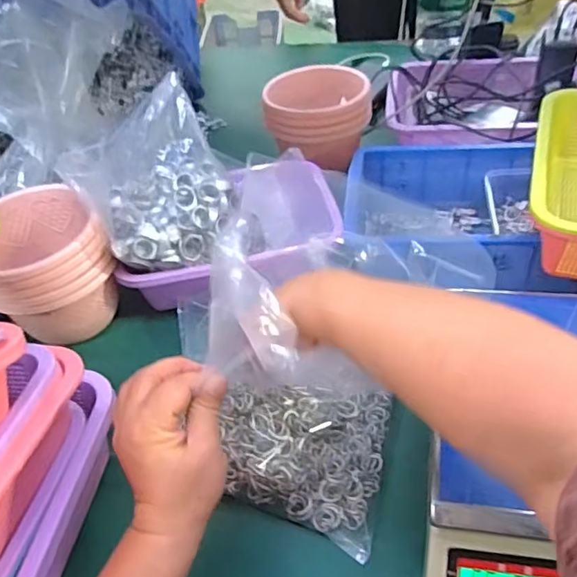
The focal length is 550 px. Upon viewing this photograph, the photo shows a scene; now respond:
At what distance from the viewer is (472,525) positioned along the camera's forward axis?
0.337m

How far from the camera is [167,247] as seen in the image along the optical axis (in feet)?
1.939

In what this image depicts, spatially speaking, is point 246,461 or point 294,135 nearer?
point 246,461

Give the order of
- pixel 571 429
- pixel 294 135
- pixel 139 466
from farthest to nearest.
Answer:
pixel 294 135 → pixel 139 466 → pixel 571 429

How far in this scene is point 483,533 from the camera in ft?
1.108

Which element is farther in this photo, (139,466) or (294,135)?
(294,135)

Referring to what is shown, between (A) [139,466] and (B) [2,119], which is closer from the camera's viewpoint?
(A) [139,466]

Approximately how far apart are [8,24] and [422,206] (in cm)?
53.3

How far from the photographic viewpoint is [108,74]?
0.966 metres

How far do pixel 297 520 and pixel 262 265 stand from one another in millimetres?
280

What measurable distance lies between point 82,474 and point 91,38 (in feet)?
1.763

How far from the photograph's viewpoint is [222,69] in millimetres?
1436

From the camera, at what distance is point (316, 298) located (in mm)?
362

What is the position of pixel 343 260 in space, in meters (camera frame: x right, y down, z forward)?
(0.055, -0.024, 0.556)

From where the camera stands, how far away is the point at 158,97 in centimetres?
58.7

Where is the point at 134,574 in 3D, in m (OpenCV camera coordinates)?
(-0.091, 0.169, 0.306)

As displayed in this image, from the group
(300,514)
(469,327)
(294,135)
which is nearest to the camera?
(469,327)

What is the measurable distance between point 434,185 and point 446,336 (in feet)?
1.638

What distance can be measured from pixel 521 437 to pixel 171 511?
206mm

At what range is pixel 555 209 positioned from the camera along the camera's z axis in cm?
58.6

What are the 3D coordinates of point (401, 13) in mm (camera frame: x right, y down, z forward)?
(245, -575, 1278)

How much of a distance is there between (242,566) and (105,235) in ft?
1.169

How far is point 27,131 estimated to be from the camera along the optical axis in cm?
67.8
